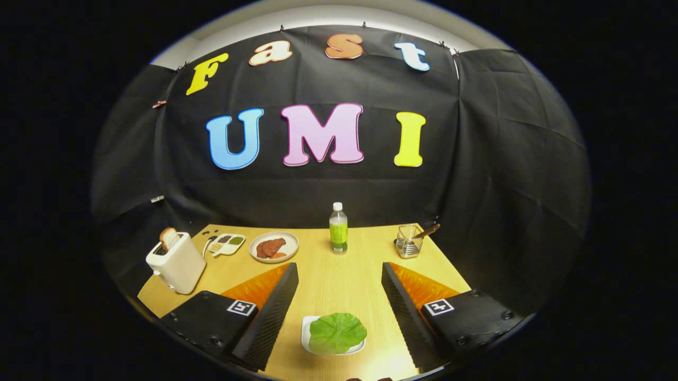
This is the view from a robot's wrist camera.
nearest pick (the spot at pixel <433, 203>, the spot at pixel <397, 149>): the spot at pixel <397, 149>
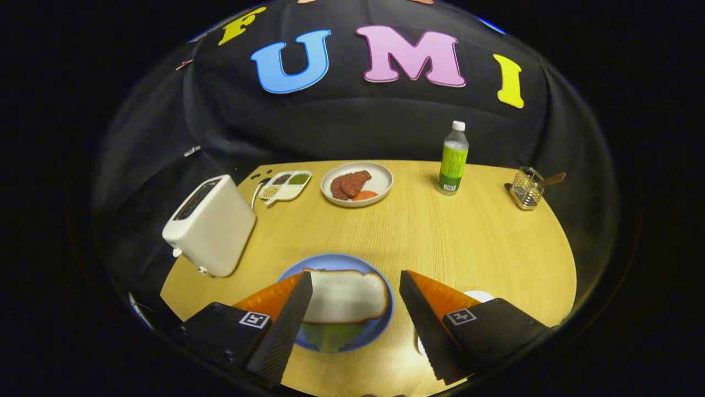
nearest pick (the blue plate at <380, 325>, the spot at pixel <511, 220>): the blue plate at <380, 325>
